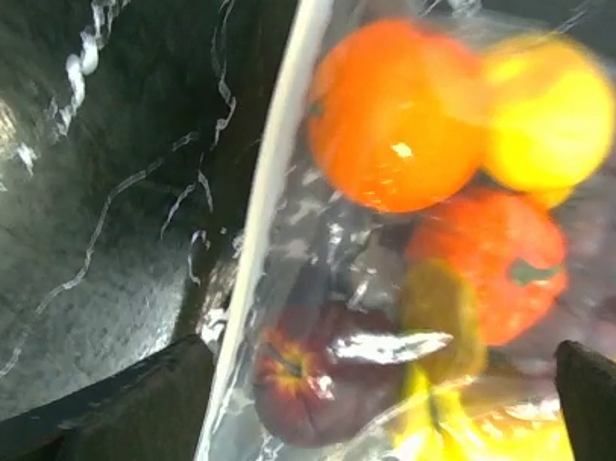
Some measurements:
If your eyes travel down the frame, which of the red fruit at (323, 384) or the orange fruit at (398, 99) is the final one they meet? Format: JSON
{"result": "the red fruit"}
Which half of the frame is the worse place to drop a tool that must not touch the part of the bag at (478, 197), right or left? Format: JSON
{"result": "right"}
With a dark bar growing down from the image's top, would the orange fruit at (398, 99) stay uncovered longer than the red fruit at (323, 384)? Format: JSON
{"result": "no"}
